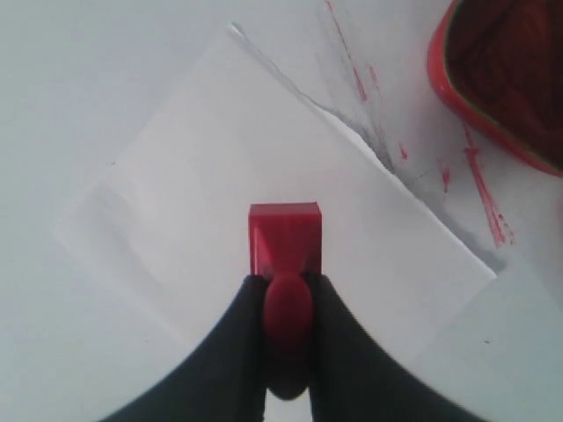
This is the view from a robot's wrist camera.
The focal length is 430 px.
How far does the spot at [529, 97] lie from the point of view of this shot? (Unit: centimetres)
15.3

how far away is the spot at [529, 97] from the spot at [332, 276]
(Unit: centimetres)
9.6

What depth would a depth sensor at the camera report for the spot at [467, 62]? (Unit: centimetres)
15.2

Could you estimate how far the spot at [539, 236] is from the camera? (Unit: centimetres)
16.8

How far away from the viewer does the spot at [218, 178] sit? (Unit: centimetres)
17.0

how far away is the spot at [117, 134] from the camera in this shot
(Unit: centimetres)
17.0

